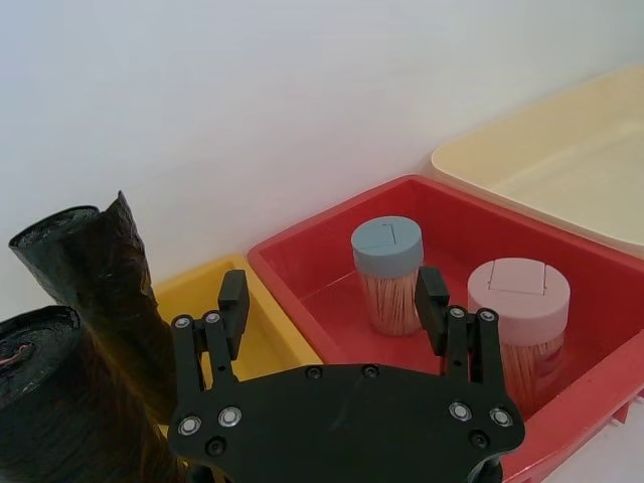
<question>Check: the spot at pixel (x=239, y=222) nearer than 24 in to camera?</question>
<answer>yes</answer>
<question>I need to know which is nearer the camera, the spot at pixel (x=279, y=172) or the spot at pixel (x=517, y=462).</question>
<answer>Closer: the spot at pixel (x=517, y=462)</answer>
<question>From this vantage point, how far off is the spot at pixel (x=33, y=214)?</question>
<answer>10.7 in, roughly.</answer>
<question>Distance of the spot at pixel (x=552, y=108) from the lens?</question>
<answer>It's about 18.2 in away.</answer>
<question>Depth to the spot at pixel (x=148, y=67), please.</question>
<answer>It's roughly 10.5 in from the lens.</answer>
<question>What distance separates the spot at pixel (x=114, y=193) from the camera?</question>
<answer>Estimated at 11.3 in.</answer>
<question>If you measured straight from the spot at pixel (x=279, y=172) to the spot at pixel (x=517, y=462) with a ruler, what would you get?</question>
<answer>Just about 10.3 in.</answer>
